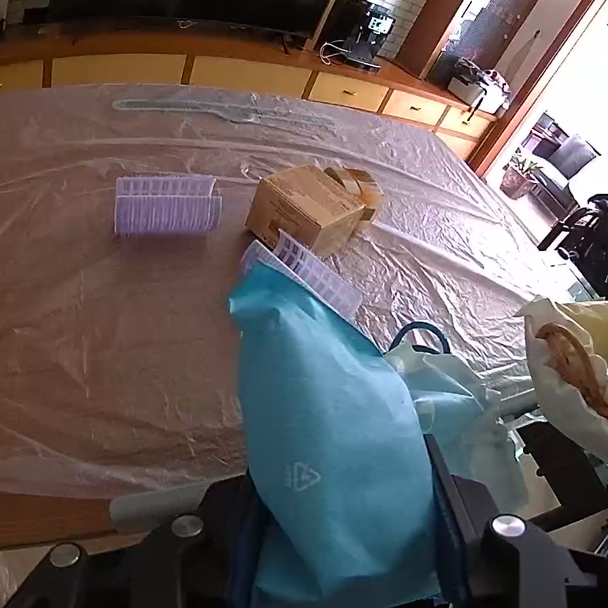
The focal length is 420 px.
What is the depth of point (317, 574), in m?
0.075
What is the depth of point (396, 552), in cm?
8.2
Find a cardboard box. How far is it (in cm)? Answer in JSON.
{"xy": [298, 201], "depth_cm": 26.2}
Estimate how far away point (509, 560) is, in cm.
6.8
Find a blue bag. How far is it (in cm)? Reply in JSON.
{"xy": [340, 468], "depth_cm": 8.5}
